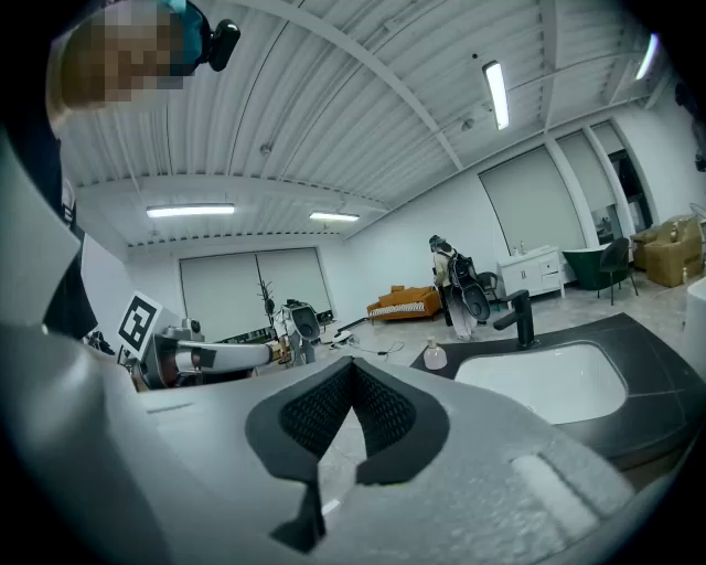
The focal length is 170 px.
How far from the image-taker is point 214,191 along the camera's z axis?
1596 millimetres

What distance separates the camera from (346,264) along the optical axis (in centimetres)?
518.4

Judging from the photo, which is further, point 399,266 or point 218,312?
point 399,266

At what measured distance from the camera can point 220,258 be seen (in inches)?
121.81

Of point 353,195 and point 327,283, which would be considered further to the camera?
point 327,283

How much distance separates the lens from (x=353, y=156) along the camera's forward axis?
80.39 inches

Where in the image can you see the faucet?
(516, 319)

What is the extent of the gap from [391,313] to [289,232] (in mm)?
3177

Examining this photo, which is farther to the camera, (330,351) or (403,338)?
(330,351)

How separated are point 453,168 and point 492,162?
0.77 m

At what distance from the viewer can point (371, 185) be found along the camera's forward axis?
292.4cm

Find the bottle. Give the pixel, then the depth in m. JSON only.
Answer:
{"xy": [434, 356], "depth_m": 0.494}

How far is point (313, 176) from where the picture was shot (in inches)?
88.00

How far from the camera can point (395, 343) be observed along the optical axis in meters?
2.58

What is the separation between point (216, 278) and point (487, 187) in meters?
5.74

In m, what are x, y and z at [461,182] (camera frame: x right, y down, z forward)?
(2.133, -1.854, 2.700)

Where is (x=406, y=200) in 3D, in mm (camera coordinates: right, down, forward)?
(1183, -1703, 3443)

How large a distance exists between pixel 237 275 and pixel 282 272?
1.09m

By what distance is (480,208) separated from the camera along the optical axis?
2.56 m
